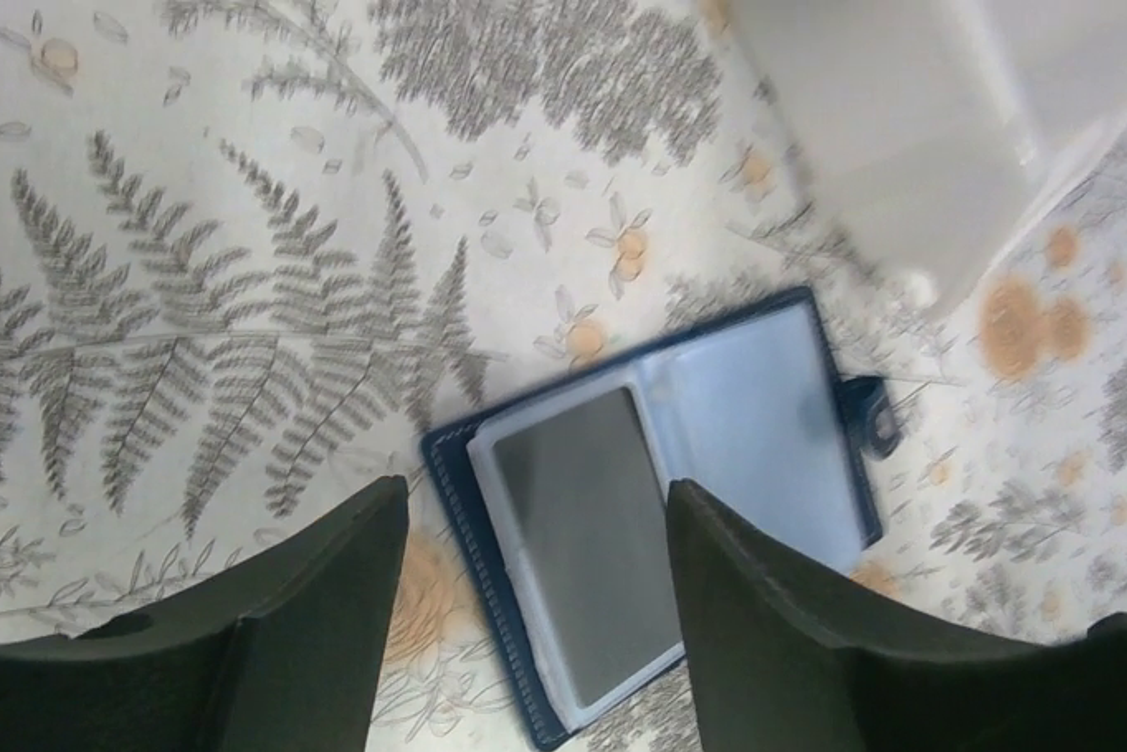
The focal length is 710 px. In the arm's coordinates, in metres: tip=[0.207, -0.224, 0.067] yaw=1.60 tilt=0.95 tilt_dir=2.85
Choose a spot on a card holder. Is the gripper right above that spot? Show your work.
Card holder: at (757, 425)
Going straight down, the gripper lands at: (460, 472)
Error right in the image ≈ 0.104 m
Error up in the image ≈ 0.013 m
Image right, in the arm's axes = (cos(yaw), sin(yaw)) = (cos(1.60), sin(1.60)) = (-0.029, 1.000)
Image up, in the arm's axes = (-sin(yaw), cos(yaw)) = (-1.000, -0.029)
Move = error right × image right + error up × image up = 0.104 × (-0.029, 1.000) + 0.013 × (-1.000, -0.029) = (-0.016, 0.104) m
Target = tip + move = (0.207, -0.224) + (-0.016, 0.104) = (0.191, -0.120) m
Length of the move = √((-0.016)² + 0.104²) = 0.105 m
Lined up (within 0.02 m)? 0.105 ≥ 0.02, so no
